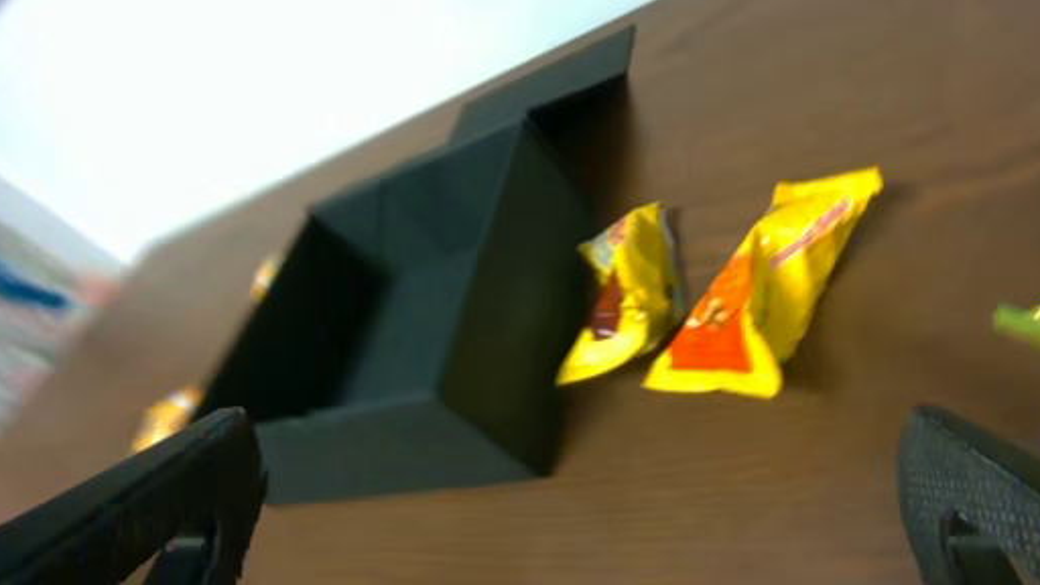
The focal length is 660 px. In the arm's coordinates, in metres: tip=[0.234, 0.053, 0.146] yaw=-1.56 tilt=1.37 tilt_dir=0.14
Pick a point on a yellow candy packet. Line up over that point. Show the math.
Yellow candy packet: at (740, 338)
Where the gripper would land: below the image
Gap right in the image ≈ -0.003 m
Gap up in the image ≈ 0.116 m
Image right, in the arm's axes = (cos(yaw), sin(yaw)) = (cos(-1.56), sin(-1.56)) = (0.011, -1.000)
Image up, in the arm's axes = (-sin(yaw), cos(yaw)) = (1.000, 0.011)
Move = gap right × image right + gap up × image up = -0.003 × (0.011, -1.000) + 0.116 × (1.000, 0.011) = (0.116, 0.004) m
Target = tip + move = (0.234, 0.053) + (0.116, 0.004) = (0.350, 0.057) m
Distance to move = √(0.116² + 0.004²) = 0.116 m
Lined up already (within 0.02 m)? 0.116 ≥ 0.02, so no
